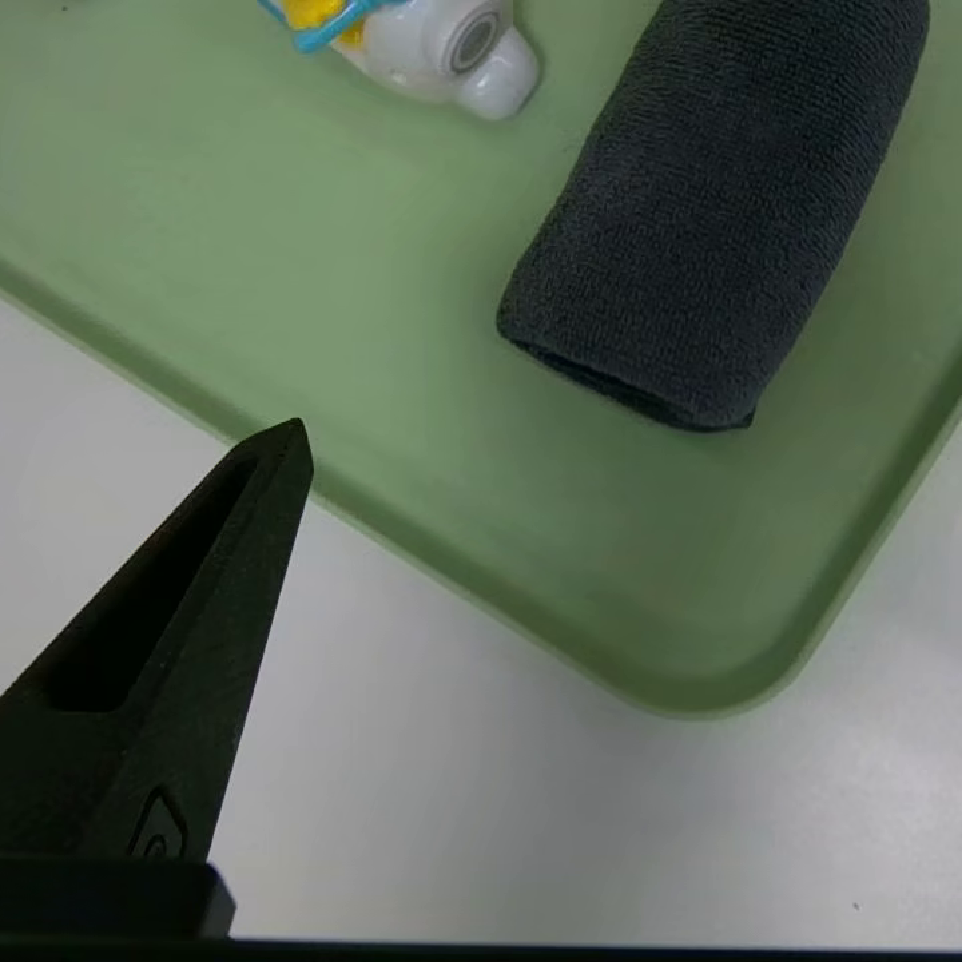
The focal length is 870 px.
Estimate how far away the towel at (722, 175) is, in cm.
19.3
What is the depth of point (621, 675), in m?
0.239
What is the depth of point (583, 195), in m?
0.193
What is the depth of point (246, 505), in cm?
9.8
